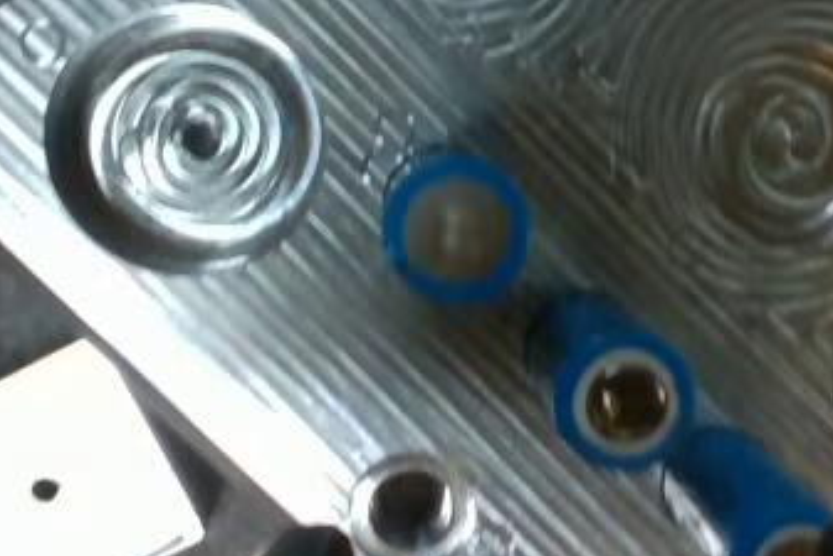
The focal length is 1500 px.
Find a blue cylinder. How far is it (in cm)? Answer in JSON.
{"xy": [621, 384], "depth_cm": 18.7}
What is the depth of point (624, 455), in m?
0.19
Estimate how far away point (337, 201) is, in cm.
22.6
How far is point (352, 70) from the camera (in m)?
0.22
